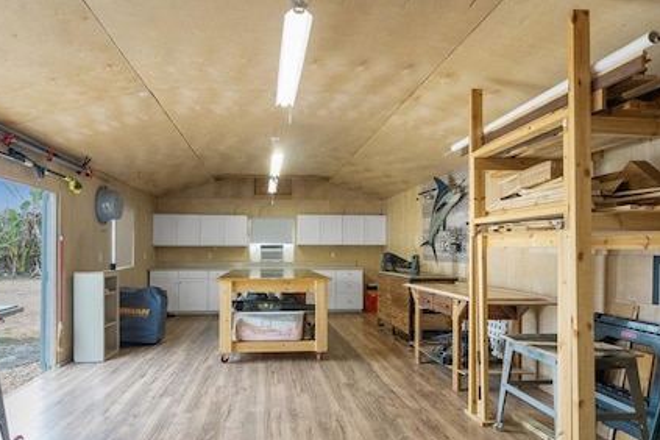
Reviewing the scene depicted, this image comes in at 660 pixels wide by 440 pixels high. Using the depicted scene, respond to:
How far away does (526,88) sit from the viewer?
324 centimetres

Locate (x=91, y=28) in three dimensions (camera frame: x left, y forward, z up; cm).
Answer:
(149, 237, 118)

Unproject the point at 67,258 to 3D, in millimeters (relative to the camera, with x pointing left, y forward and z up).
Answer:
(3063, 4361, -451)

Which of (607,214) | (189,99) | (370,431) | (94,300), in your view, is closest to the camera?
(607,214)

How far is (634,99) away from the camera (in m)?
2.26

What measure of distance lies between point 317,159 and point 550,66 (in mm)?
3869

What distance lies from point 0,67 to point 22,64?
136mm

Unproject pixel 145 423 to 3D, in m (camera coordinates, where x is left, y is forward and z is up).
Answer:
(1.38, 2.80, -1.52)

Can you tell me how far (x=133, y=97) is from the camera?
3.47 m

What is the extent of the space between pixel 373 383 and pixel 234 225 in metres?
5.01

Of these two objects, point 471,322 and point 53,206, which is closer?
point 471,322

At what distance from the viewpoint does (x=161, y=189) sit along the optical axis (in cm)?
738

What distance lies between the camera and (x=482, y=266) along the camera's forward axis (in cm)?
303

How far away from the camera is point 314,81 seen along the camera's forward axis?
3.39 meters

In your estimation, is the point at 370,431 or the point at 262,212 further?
the point at 262,212

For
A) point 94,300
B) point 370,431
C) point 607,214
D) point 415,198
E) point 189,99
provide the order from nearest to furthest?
point 607,214 → point 370,431 → point 189,99 → point 94,300 → point 415,198

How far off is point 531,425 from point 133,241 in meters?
6.30

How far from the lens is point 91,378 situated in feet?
12.4

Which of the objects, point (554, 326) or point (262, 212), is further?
point (262, 212)

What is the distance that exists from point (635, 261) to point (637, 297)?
256 mm

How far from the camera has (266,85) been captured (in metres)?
3.40

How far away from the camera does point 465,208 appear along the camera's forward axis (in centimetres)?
547

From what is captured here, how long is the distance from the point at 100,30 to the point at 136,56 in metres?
0.37
